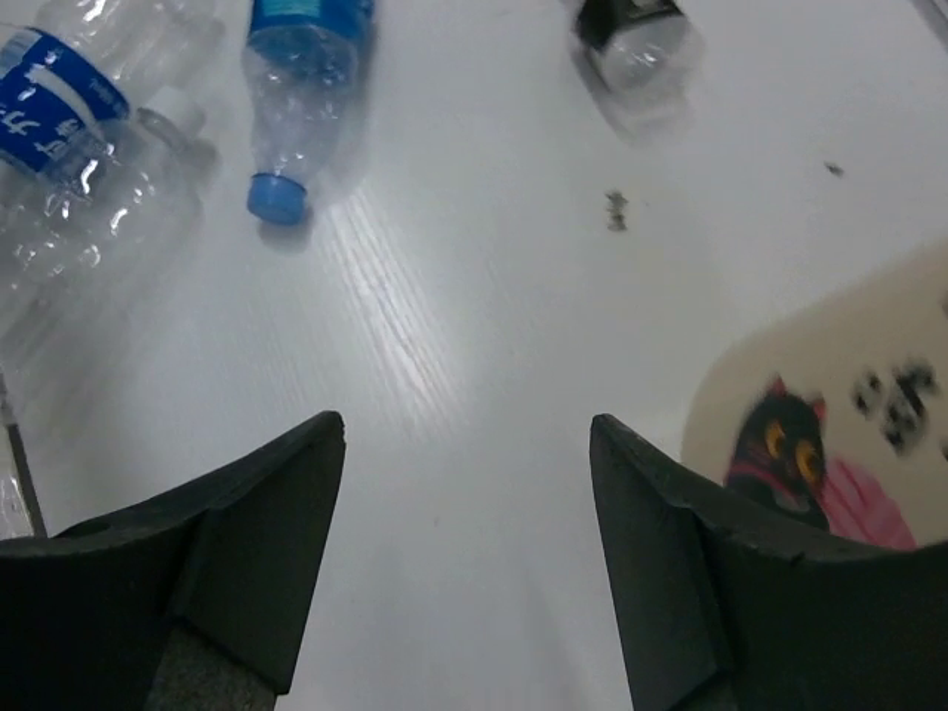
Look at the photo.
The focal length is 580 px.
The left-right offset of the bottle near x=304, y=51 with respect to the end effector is 10.6 cm left.
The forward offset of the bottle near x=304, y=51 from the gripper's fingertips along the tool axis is 27.9 cm.
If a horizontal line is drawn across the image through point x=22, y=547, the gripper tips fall above it.
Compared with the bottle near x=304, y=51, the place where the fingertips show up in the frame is lower.
